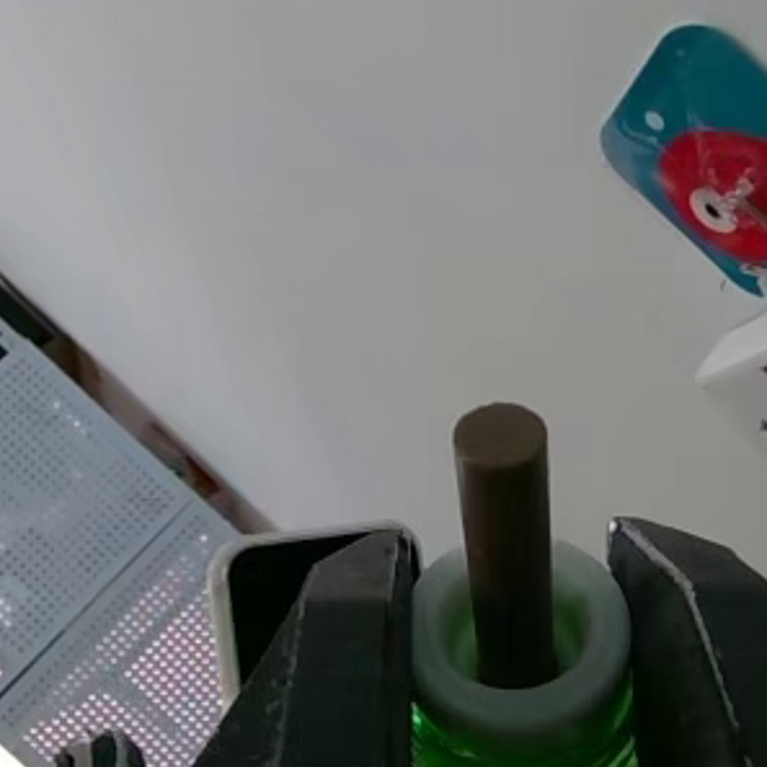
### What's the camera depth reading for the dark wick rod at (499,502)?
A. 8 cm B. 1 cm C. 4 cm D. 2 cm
A.

